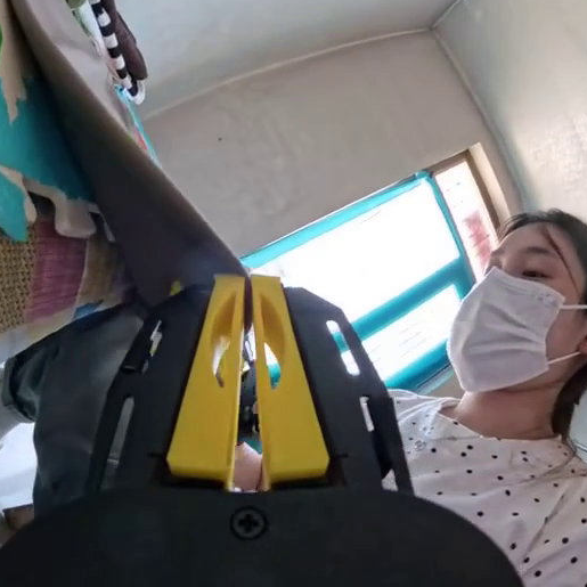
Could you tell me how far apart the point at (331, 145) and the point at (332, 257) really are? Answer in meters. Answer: Roughly 0.80 m
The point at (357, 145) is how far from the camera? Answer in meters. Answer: Roughly 2.09 m
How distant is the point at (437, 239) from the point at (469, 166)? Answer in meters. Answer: Roughly 0.76 m
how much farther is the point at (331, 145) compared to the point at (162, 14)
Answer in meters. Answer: Roughly 1.03 m
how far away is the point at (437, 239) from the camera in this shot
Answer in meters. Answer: Roughly 2.54 m
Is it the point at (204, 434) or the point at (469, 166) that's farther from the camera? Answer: The point at (469, 166)
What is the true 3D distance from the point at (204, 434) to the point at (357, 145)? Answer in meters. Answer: Roughly 2.34 m
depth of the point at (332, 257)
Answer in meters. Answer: Roughly 2.37 m
